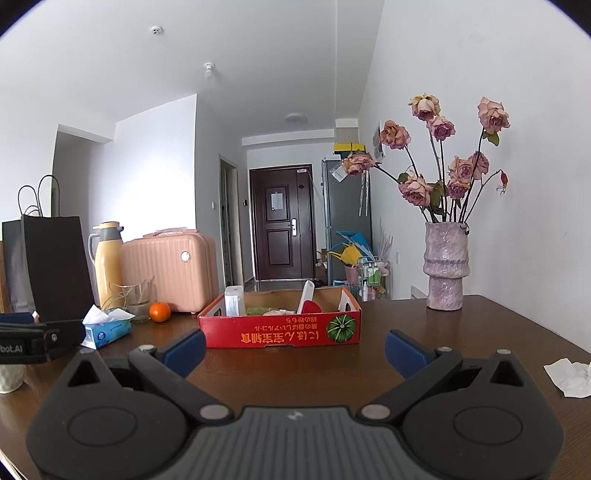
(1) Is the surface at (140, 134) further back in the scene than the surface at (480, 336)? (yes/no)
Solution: yes
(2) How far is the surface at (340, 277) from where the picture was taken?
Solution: 3.32 metres
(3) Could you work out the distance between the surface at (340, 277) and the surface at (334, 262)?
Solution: 0.20 metres
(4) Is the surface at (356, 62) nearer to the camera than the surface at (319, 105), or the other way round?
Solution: the surface at (356, 62)
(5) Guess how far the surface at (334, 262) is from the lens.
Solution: 3.33 metres
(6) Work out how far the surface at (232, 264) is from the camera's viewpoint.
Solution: 4.35 metres
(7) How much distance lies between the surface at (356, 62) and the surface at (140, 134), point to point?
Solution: 2.74 metres
